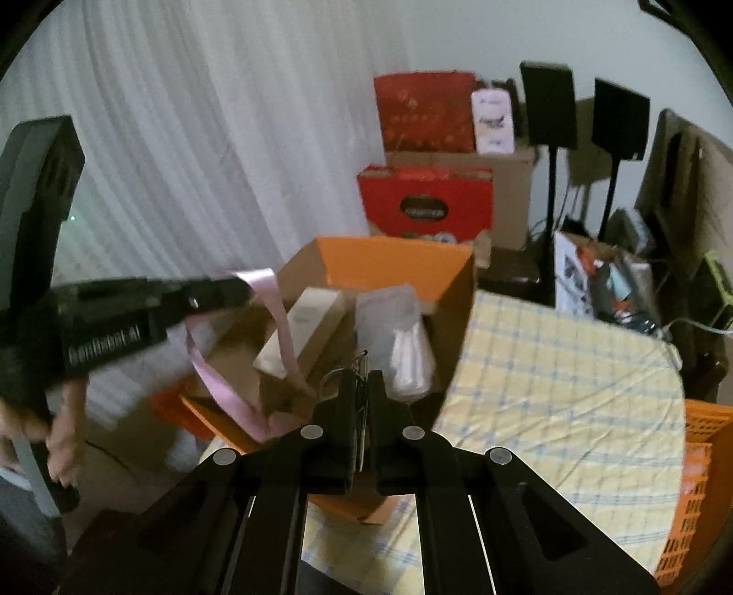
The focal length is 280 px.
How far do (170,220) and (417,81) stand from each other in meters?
0.576

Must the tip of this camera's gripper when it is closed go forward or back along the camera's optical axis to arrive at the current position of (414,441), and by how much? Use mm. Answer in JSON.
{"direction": "back", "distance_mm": 54}

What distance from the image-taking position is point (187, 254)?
1.333 ft

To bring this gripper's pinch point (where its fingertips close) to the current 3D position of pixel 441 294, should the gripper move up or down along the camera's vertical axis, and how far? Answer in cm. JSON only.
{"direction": "up", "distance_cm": 4.8}

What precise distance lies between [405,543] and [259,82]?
1.888ft

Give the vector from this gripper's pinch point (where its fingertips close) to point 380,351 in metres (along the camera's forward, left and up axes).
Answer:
(0.128, -0.018, -0.008)

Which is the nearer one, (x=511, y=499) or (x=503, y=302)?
(x=511, y=499)

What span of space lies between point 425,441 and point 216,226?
444 mm

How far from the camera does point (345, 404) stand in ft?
0.322

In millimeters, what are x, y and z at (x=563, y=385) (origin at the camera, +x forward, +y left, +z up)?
(249, -232, -94)

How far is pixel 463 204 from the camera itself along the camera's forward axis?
1.829 ft

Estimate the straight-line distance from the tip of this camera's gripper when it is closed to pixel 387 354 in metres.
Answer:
0.127

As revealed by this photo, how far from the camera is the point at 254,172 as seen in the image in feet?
1.127

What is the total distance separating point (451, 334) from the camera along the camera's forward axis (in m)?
0.337

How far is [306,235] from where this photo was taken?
459 millimetres

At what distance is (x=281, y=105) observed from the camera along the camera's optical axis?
341 mm

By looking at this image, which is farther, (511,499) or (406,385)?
(406,385)

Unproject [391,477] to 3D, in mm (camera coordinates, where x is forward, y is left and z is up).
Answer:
(67, -9, -48)

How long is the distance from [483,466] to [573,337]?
32.2cm

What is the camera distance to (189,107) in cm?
26.6

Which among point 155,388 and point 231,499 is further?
point 155,388

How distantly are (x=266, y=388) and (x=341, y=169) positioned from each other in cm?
41.0

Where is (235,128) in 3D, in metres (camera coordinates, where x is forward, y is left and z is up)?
(0.295, 0.165, 0.232)

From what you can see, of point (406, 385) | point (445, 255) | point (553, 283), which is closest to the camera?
point (406, 385)

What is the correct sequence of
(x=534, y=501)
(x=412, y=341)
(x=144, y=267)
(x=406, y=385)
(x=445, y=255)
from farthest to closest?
1. (x=144, y=267)
2. (x=445, y=255)
3. (x=412, y=341)
4. (x=406, y=385)
5. (x=534, y=501)

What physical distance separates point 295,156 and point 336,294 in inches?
10.41

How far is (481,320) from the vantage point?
0.341 meters
